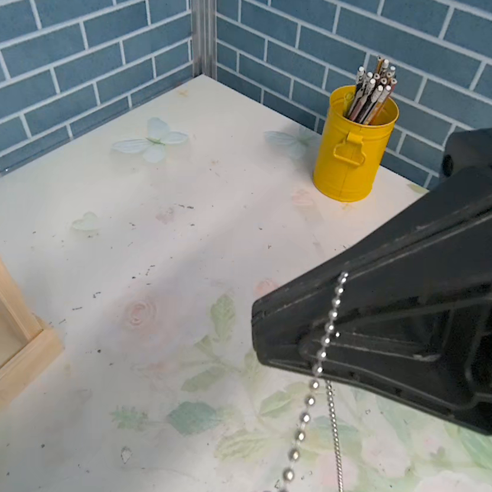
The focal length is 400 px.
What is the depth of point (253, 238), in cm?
51.9
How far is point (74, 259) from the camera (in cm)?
47.1
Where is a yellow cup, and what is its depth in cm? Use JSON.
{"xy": [352, 148], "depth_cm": 51.5}
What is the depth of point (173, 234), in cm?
50.9
